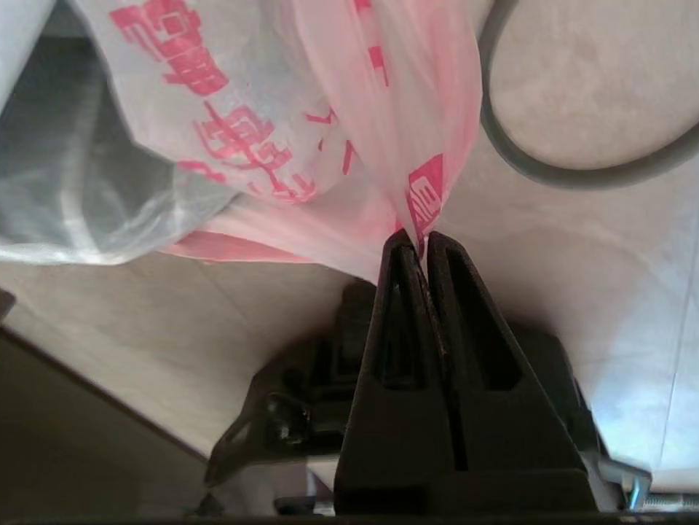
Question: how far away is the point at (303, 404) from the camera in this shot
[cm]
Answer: 48 cm.

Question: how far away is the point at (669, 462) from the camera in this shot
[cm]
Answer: 97 cm.

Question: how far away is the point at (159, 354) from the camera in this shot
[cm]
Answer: 80 cm.

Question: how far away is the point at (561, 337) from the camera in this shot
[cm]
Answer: 68 cm.

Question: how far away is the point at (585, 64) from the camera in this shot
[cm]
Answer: 40 cm.

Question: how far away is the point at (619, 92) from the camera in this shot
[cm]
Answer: 42 cm.

